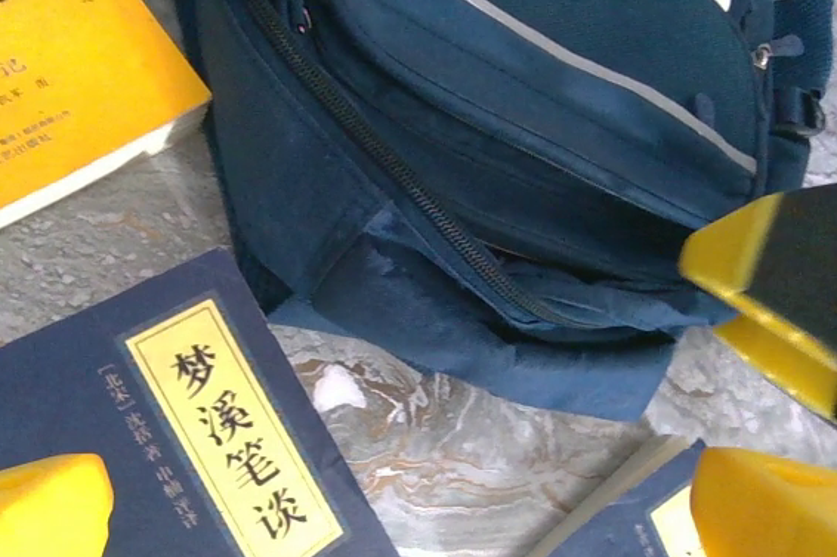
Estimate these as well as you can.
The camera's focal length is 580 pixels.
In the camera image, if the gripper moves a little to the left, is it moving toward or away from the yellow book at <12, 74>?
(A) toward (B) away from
A
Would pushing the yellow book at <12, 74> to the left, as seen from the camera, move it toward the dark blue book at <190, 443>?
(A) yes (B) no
B
